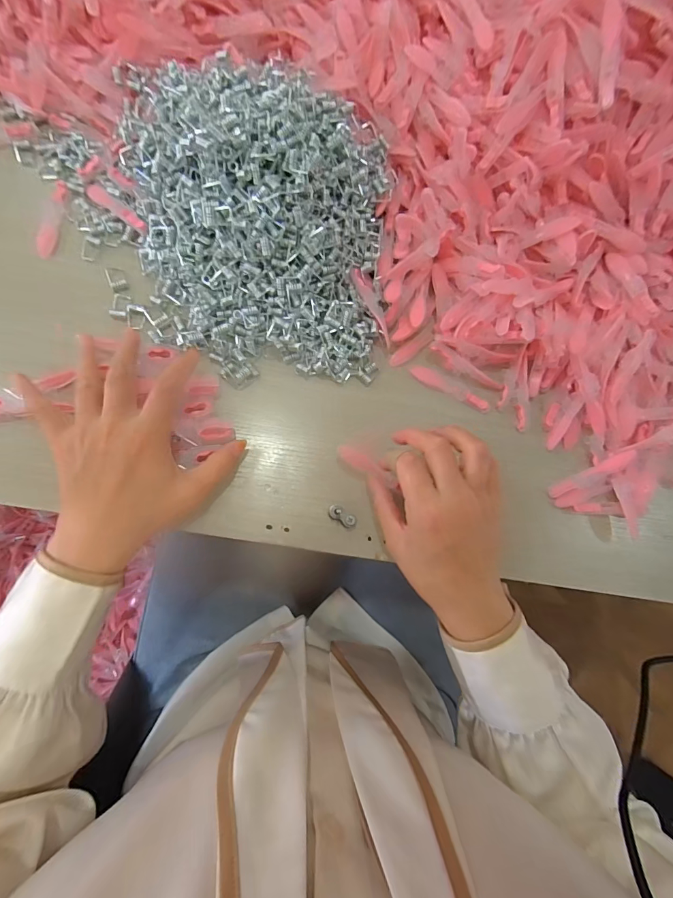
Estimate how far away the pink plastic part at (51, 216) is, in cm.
36.4
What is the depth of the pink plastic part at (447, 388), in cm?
36.9
